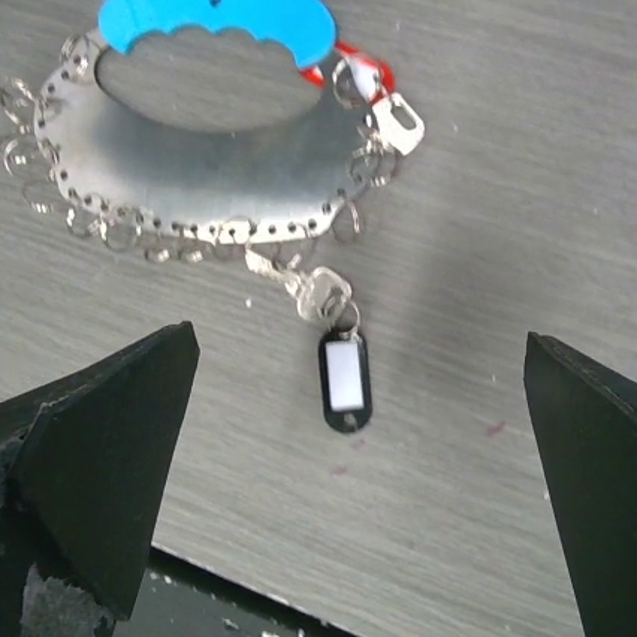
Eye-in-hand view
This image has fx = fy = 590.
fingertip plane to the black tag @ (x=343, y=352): 6.0 centimeters
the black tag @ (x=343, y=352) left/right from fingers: 0.8 centimeters left
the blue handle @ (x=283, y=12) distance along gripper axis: 17.9 centimeters
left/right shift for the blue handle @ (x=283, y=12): 3.6 centimeters left
